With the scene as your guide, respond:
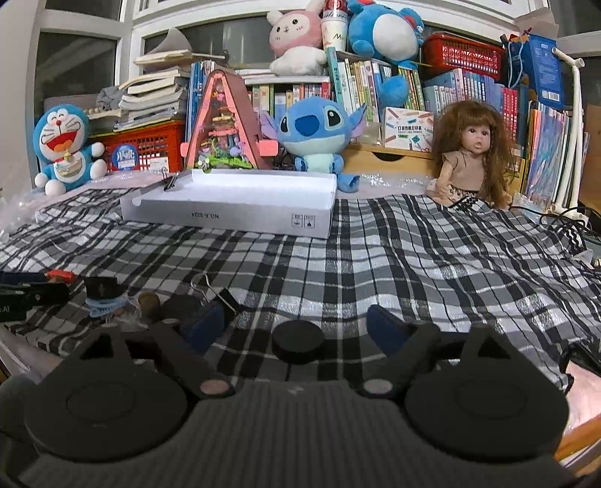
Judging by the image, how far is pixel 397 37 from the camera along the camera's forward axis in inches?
20.64

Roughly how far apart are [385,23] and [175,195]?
61.6cm

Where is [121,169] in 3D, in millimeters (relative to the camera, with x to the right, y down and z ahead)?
(-501, -200, 666)

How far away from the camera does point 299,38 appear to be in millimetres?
594

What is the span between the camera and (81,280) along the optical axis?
21.4 centimetres

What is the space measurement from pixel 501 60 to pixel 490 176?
382 millimetres

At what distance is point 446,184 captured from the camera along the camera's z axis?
47.9 cm

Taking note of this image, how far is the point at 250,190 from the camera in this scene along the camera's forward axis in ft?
1.60

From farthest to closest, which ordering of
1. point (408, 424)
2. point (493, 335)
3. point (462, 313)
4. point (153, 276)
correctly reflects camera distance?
1. point (153, 276)
2. point (462, 313)
3. point (493, 335)
4. point (408, 424)

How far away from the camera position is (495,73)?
1.602ft

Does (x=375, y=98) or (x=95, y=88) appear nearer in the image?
(x=375, y=98)

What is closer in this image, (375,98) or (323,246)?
(323,246)

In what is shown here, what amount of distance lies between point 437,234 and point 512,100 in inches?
20.91

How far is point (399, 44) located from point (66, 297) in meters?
0.79

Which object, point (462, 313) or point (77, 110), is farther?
point (77, 110)

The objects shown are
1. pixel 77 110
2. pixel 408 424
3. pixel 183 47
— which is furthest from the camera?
pixel 183 47

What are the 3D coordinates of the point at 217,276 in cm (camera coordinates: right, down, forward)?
(-7.0, 3.3, 23.8)

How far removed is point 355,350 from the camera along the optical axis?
0.17 m

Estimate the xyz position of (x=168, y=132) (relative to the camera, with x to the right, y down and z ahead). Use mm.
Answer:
(-318, -264, 604)

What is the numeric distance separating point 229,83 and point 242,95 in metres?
0.05

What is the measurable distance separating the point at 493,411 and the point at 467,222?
1.374ft

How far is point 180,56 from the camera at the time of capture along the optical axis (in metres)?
0.56

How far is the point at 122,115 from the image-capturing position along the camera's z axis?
1.869ft
